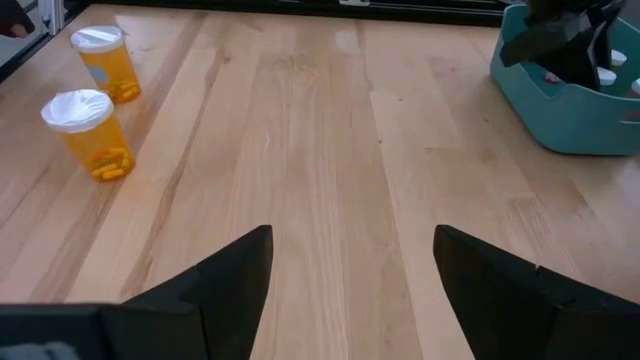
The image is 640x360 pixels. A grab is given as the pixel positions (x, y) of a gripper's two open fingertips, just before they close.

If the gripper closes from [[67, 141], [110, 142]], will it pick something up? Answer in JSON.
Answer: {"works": false, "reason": "too_narrow"}

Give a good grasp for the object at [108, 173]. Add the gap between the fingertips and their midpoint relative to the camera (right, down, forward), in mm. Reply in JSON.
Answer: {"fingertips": [[47, 152], [135, 120]], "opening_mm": 67, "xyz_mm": [-186, -37, 262]}

